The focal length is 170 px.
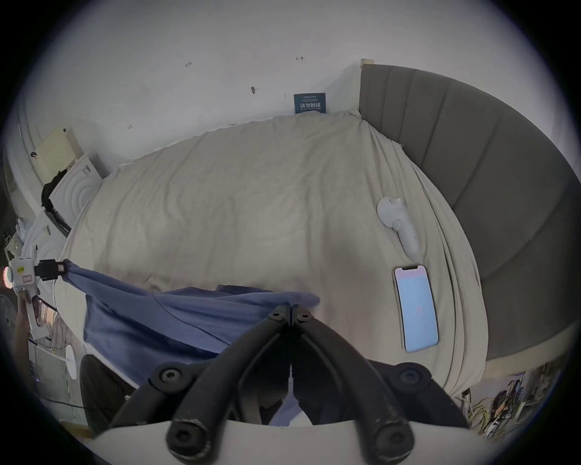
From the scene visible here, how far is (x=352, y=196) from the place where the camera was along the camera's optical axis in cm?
35.5

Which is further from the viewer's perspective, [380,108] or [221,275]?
[380,108]

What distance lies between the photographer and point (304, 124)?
654 mm

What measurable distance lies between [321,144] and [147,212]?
23.77 inches

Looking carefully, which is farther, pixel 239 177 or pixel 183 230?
pixel 239 177

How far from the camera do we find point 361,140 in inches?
19.55

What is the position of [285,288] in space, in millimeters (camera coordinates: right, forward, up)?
(-7, 267, -90)

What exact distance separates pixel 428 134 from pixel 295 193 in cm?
37.8

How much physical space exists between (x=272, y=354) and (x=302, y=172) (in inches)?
16.38

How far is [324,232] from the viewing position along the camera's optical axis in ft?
1.034

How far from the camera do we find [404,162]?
0.376 m

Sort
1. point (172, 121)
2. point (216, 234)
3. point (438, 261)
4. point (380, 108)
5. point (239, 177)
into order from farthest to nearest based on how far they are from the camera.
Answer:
point (172, 121)
point (380, 108)
point (239, 177)
point (216, 234)
point (438, 261)

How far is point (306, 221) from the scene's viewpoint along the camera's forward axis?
0.335 m

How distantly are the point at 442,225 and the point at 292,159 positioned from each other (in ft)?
1.364

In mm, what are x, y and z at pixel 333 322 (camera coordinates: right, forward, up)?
(63, 229, -132)

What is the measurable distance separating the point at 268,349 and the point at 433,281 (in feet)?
1.010

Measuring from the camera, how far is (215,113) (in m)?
0.811

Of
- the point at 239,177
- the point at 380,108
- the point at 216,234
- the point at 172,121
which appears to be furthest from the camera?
the point at 172,121

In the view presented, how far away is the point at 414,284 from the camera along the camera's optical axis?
0.769ft

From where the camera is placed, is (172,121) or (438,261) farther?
(172,121)

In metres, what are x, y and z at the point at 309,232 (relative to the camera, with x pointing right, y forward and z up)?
(0.036, 0.321, 0.001)

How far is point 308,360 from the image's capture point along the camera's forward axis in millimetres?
71

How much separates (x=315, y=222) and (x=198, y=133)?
1.053 meters
